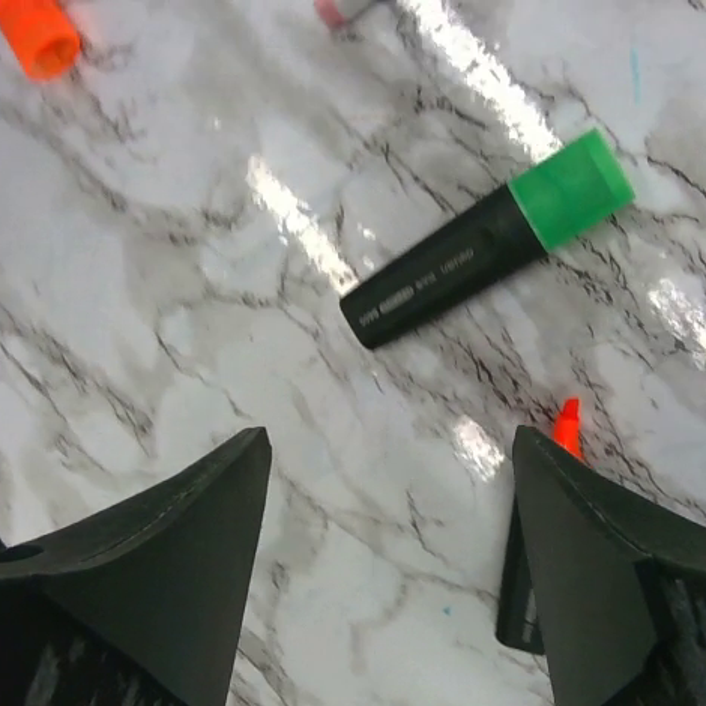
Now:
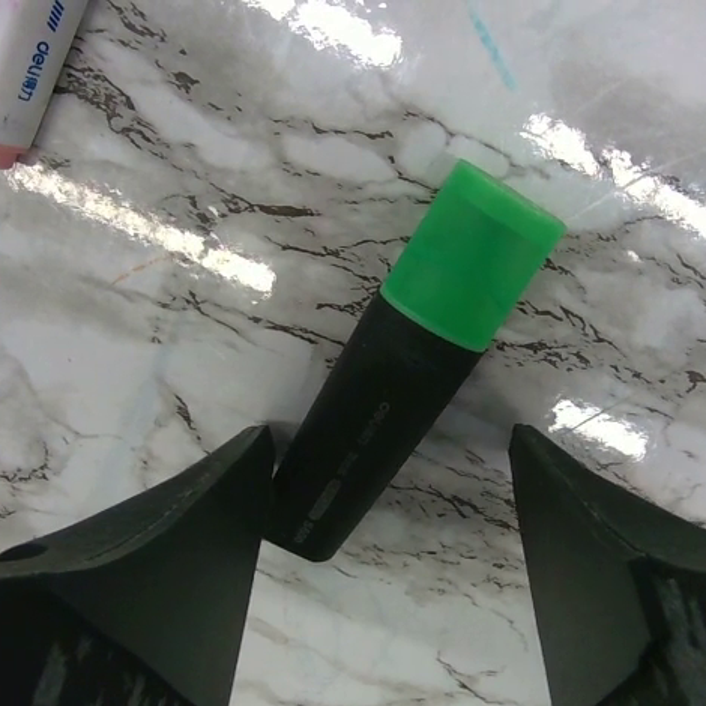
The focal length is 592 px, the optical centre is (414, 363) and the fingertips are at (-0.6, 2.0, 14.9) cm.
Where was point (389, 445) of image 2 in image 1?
[457, 288]
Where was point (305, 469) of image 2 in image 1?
[392, 276]
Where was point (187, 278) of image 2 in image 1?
[389, 135]
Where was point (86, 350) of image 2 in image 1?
[305, 155]
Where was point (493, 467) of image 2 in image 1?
[516, 350]
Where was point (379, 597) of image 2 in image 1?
[392, 417]
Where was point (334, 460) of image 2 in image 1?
[417, 274]
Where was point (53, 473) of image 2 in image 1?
[236, 227]
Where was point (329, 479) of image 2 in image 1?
[407, 285]
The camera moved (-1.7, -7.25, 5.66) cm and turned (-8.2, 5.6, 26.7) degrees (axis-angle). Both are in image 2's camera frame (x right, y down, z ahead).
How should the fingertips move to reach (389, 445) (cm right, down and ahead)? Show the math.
Match in image 1: (457, 288)
Lens distortion: small
Without the rotation = (457, 288) rotated by (8.2, -5.6, -26.7) degrees = (342, 204)
Parallax in y = 204 - 445 = -241 px
Pixels from centre = 204 - 363 = -159 px
Depth = (focal length * move down - pixels from centre * move ahead) / parallax = (592 * (-7.25) - (-159) * 5.66) / (-241) = (-4292 - (-899.94)) / (-241) = -3392.06 / (-241) = 14.1 cm
Right of the camera = (x - centre x) * depth / focal length = (389 - 414) * 14.1 / 592 = -0.6 cm
Down from the camera = (y - centre y) * depth / focal length = (445 - 363) * 14.1 / 592 = 2.0 cm
Offset = (right, down, depth) - fingertips = (-0.6, 2.0, 14.1) - (-0.6, 2.0, 14.9) = (0.0, 0.0, -0.8) cm
Between the fingers? yes
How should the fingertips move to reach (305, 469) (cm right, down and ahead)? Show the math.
Match in image 1: (392, 276)
Lens distortion: small
Without the rotation = (392, 276) rotated by (8.2, -5.6, -26.7) degrees = (276, 222)
Parallax in y = 222 - 469 = -247 px
Pixels from centre = 222 - 363 = -141 px
Depth = (focal length * move down - pixels from centre * move ahead) / parallax = (592 * (-7.25) - (-141) * 5.66) / (-247) = (-4292 - (-798.06)) / (-247) = -3493.94 / (-247) = 14.1 cm
Right of the camera = (x - centre x) * depth / focal length = (305 - 414) * 14.1 / 592 = -2.6 cm
Down from the camera = (y - centre y) * depth / focal length = (469 - 363) * 14.1 / 592 = 2.5 cm
Offset = (right, down, depth) - fingertips = (-2.6, 2.5, 14.1) - (-0.6, 2.0, 14.9) = (-2.0, 0.5, -0.8) cm
Between the fingers? yes
